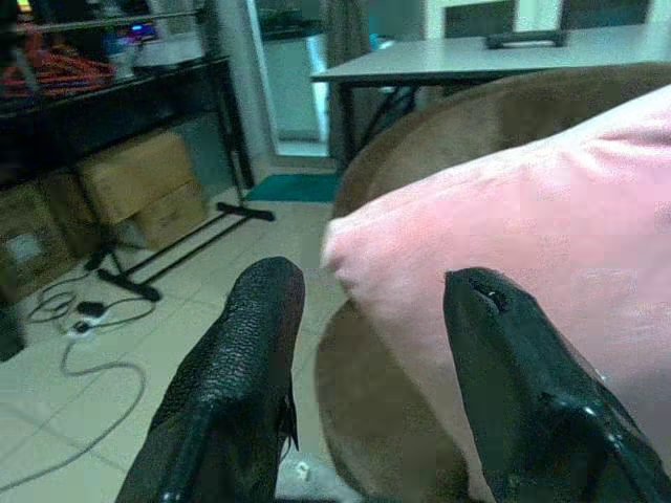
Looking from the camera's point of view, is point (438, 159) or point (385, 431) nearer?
point (385, 431)

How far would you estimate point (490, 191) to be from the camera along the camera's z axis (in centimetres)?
24.9

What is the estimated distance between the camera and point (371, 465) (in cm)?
54.9

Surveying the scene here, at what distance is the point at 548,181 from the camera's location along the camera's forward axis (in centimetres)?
23.7

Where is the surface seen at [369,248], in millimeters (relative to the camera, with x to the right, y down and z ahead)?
(17, -2, 256)

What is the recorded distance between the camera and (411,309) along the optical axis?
0.25 m

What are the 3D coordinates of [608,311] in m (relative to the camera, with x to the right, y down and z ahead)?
(0.141, 0.032, 0.224)

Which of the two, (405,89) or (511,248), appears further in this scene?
(405,89)

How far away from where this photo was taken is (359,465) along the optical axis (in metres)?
0.56

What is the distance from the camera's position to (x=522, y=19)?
1.38 m

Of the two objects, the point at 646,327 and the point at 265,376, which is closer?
the point at 265,376

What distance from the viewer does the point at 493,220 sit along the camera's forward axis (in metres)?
0.24

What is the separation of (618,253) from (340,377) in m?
0.51

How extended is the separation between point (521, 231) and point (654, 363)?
0.09 m

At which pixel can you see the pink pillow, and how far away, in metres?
(524,231), 0.237 metres

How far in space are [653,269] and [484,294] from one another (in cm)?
19.0

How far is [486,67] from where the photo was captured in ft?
3.00
